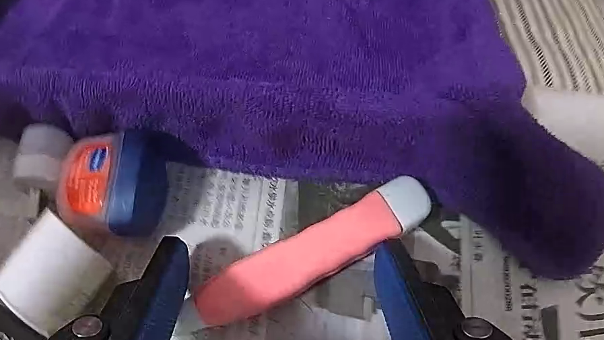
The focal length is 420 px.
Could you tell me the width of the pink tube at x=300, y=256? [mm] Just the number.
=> 16
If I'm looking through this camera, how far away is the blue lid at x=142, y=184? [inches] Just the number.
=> 4.8
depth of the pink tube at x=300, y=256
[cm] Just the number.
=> 11.7
